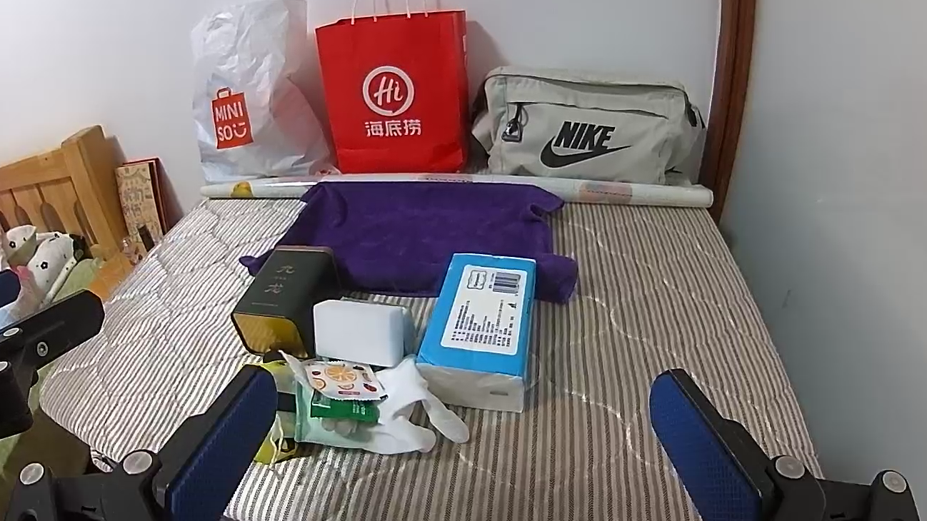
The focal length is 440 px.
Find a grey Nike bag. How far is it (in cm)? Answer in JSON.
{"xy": [544, 123], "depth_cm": 65.8}
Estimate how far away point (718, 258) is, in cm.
54.5
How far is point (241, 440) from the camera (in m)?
0.085
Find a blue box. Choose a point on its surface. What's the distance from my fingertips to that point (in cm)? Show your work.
Where the fingertips would meet: pixel (467, 364), depth ≈ 12.9 cm
Blue box: pixel (473, 358), depth ≈ 35.0 cm
Ahead = object depth − fingertip depth = 35.0 − 12.9 = 22.1 cm
Right of the fingertips ≈ 0.6 cm
Down from the fingertips ≈ 5.7 cm
Straight-line distance = √(ahead² + right² + down²) = √(22.1² + 0.6² + 5.7²) = 22.8 cm
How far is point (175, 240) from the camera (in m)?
0.626
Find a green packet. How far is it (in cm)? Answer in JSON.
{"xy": [361, 410], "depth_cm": 33.1}
